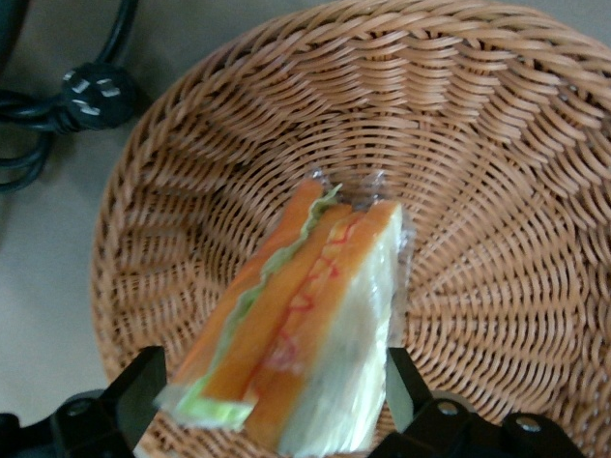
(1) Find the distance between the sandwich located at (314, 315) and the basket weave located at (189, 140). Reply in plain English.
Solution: The distance separating the sandwich located at (314, 315) and the basket weave located at (189, 140) is roughly 4.4 in.
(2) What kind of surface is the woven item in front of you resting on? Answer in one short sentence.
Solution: It is resting on a plain grey surface.
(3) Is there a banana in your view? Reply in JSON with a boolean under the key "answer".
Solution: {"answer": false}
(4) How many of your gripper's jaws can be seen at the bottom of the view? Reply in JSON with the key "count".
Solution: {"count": 2}
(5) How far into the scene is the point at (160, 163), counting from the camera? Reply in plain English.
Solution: The distance between the lens and the point at (160, 163) is 7.2 in.
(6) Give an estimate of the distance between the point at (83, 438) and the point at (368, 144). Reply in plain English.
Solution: As the crow flies, the point at (83, 438) to the point at (368, 144) is 6.5 in.
